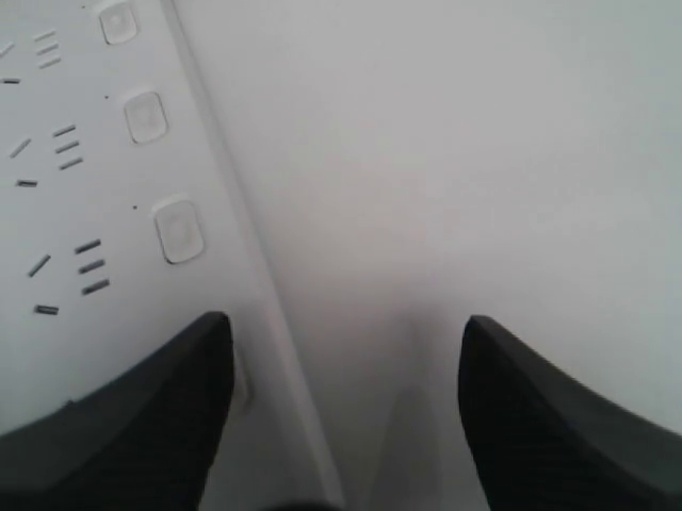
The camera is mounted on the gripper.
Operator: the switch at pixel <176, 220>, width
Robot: Somewhere near 0.011 metres.
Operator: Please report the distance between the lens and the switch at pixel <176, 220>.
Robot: 0.143 metres.
